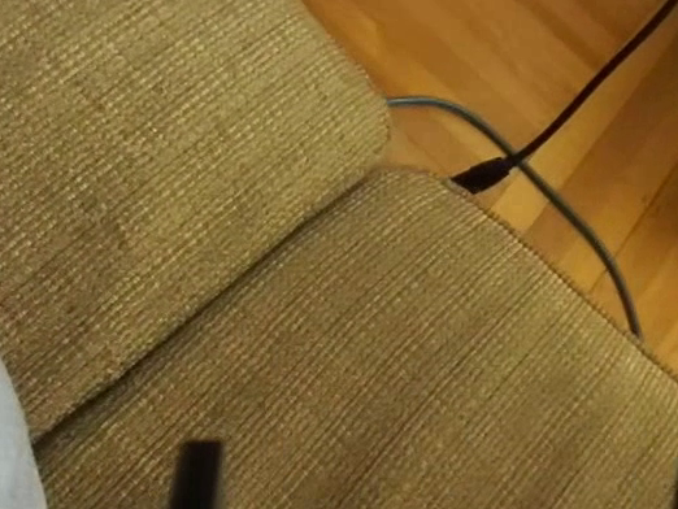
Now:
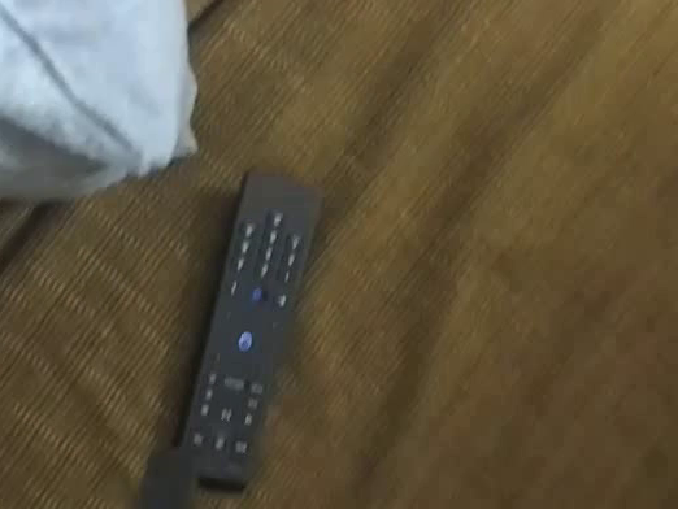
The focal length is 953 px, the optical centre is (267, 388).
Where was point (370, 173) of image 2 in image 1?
out of view
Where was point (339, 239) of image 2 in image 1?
out of view
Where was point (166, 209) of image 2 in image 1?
out of view
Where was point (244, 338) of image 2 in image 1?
out of view
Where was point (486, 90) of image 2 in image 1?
out of view
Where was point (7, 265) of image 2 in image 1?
out of view
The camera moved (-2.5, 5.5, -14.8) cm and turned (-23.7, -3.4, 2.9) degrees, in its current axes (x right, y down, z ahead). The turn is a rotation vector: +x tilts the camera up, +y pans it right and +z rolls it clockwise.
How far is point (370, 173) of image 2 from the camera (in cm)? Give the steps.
Same point in image 1: out of view, so can't triangulate
Depth by eye ≈ 55.6 cm
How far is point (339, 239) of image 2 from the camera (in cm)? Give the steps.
Same point in image 1: out of view, so can't triangulate
Depth by eye ≈ 55.4 cm
